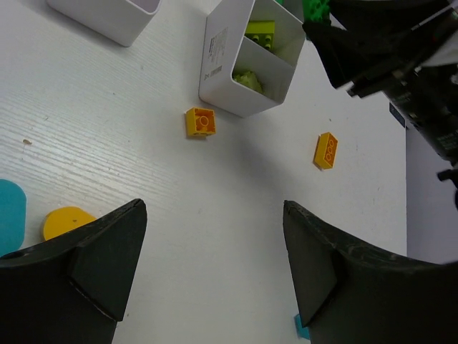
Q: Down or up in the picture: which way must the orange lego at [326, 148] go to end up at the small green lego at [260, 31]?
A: up
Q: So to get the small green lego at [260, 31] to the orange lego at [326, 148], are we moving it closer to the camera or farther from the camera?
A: farther
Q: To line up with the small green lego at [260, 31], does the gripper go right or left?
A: right
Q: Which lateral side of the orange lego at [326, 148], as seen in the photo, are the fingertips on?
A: left
